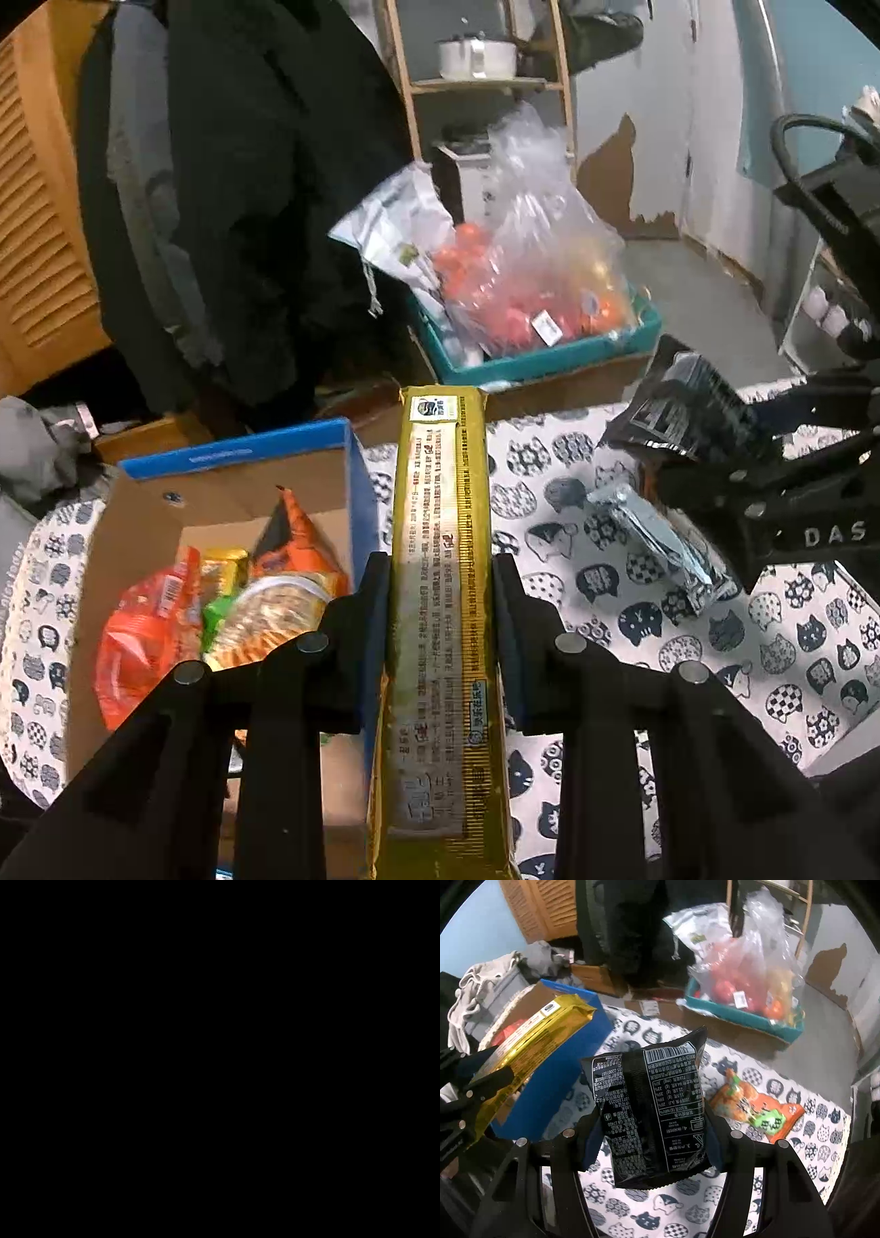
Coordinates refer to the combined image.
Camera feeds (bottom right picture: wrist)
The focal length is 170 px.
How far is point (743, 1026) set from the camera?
15.85 inches

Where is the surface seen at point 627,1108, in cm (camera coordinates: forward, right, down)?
(9.5, -1.5, 2.9)

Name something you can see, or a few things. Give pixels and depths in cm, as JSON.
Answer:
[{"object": "teal tray", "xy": [742, 1015], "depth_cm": 37.5}, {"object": "black snack bag", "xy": [652, 1108], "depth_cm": 9.4}, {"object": "orange snack bag", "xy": [756, 1103], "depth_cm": 22.4}]

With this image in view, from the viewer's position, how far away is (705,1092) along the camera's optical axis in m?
0.285

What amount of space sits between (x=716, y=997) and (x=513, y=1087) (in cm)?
42.8

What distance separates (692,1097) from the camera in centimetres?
9.3

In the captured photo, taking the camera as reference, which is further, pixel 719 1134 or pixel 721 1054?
pixel 721 1054

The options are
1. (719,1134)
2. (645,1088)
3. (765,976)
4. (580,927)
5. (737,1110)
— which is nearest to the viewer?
(719,1134)

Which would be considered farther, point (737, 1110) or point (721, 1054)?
point (721, 1054)

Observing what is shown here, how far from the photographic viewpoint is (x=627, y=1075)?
0.098 metres

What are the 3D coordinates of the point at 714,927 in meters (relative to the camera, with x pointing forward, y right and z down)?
(0.386, 0.191, -0.408)

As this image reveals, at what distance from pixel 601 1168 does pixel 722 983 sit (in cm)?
46.9

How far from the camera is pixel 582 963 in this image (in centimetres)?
86.3

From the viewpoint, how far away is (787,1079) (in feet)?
0.824

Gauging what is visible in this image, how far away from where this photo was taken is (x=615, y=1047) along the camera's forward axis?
33.1cm

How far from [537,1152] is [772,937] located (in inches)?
18.46

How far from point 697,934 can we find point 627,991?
2.107ft

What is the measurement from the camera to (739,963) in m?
0.303
